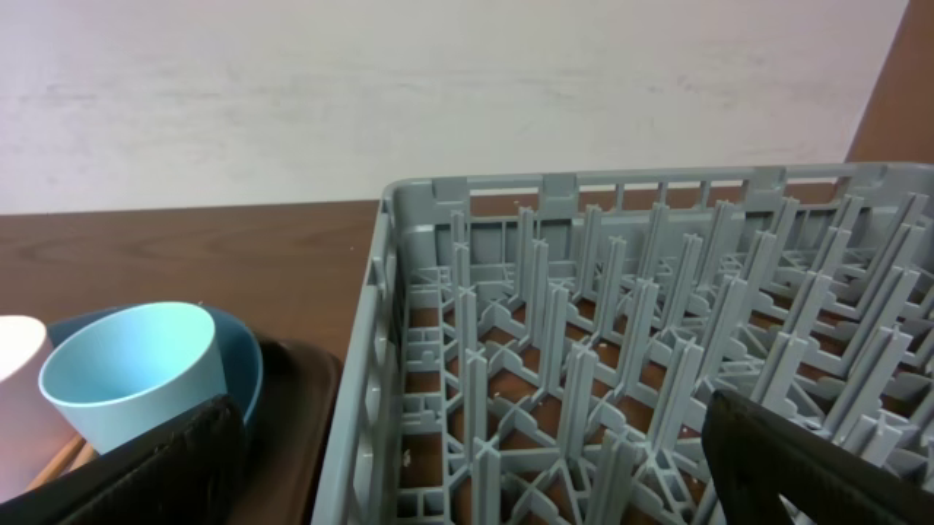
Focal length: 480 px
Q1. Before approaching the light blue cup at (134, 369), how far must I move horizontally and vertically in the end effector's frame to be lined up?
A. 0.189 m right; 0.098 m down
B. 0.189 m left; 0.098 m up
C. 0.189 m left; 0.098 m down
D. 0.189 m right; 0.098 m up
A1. C. 0.189 m left; 0.098 m down

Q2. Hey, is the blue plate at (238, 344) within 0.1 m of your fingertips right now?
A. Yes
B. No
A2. B. No

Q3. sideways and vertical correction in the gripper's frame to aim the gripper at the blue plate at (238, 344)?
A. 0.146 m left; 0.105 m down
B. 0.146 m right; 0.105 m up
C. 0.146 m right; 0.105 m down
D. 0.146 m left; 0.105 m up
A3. A. 0.146 m left; 0.105 m down

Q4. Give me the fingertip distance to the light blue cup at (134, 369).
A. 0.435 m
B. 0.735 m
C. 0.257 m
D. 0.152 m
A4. C. 0.257 m

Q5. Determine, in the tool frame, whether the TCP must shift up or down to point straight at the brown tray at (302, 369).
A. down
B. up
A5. A. down

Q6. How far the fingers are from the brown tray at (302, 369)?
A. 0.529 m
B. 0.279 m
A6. B. 0.279 m

